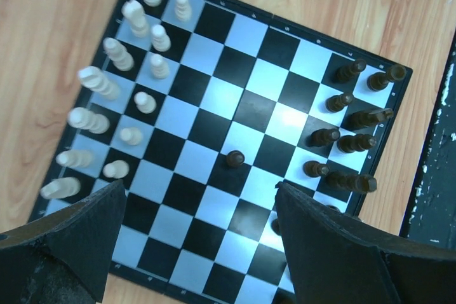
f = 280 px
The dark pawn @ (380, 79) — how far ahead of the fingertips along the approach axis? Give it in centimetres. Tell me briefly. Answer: Something like 12.4 centimetres.
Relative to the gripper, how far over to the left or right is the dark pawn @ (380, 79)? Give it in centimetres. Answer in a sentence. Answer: I'd say 15.8 centimetres right.
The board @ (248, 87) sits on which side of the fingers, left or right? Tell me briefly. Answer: Right.
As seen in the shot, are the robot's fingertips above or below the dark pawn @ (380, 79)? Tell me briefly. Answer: The robot's fingertips appear below the dark pawn @ (380, 79) in the shot.
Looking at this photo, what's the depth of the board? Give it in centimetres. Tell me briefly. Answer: 25.4 centimetres, roughly.
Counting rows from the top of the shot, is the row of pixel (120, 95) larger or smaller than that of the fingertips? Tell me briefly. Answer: The row number is smaller for pixel (120, 95).
